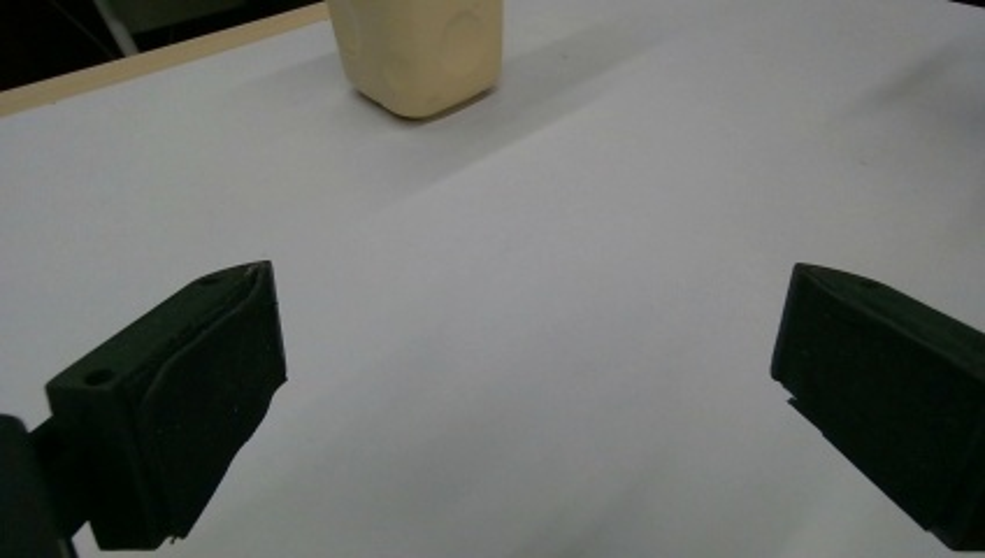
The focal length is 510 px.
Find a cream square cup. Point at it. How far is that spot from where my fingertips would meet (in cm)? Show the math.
Where the fingertips would meet: at (535, 312), depth: about 11.4 cm
Cream square cup: at (419, 45), depth: about 26.4 cm
Ahead = object depth - fingertip depth = 26.4 - 11.4 = 15.0 cm
Right of the fingertips: about -4.8 cm
Down from the fingertips: about -13.0 cm
Total distance = sqrt(ahead^2 + right^2 + down^2) = sqrt(15.0^2 + (-4.8)^2 + (-13.0)^2) = 20.4 cm
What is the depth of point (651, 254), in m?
0.23
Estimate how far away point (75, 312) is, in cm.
20.6
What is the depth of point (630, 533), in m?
0.15
